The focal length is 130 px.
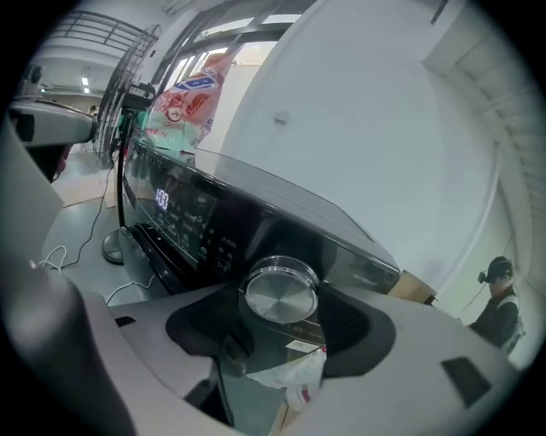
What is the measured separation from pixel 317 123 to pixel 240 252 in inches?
36.64

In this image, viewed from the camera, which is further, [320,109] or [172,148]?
[320,109]

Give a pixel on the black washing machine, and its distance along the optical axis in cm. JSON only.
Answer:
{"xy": [256, 214], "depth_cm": 10.3}

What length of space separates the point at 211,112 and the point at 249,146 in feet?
2.50

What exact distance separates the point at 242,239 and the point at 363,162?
2.938ft

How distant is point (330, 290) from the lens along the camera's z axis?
0.08 meters

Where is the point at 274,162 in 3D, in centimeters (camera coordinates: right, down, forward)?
(-0.5, -40.4, 85.7)

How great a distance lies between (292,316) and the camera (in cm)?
8.9

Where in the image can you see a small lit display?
[161, 199]

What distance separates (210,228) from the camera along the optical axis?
114 mm

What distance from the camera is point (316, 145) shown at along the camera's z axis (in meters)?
0.74

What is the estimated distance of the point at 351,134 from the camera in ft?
2.14

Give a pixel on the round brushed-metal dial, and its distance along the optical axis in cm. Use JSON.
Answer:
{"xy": [281, 294], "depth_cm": 8.7}

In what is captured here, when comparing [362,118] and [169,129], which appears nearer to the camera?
[169,129]

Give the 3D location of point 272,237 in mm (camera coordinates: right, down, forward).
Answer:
(-2, 14, 103)

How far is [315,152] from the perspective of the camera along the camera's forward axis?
0.76 meters

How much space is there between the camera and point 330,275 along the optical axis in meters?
0.11

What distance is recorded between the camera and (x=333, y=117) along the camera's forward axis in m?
0.66
